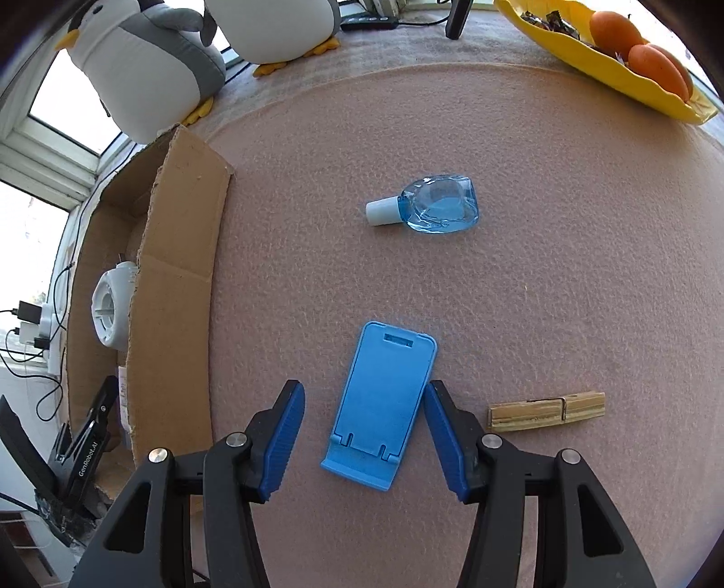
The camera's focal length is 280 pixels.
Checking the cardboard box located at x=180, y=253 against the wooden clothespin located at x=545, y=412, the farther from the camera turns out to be the cardboard box.
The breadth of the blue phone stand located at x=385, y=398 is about 1.4 inches.
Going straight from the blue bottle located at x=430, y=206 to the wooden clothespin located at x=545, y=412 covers 4.2 inches.
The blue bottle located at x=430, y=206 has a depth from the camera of 4.8 inches.
